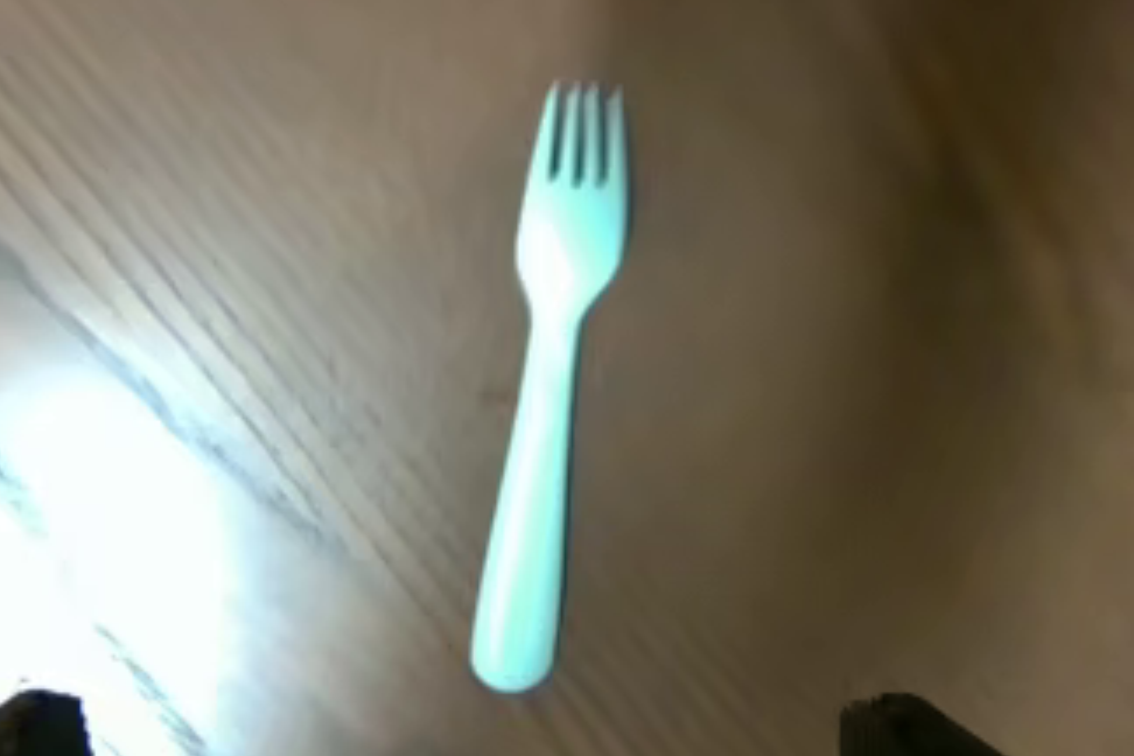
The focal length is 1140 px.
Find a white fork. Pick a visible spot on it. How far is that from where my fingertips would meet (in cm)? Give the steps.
Where the fingertips would meet: at (439, 755), depth ≈ 9.5 cm
White fork: at (575, 180), depth ≈ 28.4 cm
Ahead = object depth - fingertip depth = 28.4 - 9.5 = 18.9 cm
Right of the fingertips ≈ 3.2 cm
Down from the fingertips ≈ -7.7 cm
Total distance = √(ahead² + right² + down²) = √(18.9² + 3.2² + (-7.7)²) = 20.7 cm
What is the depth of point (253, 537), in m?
0.305
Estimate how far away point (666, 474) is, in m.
0.307
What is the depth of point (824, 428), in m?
0.306
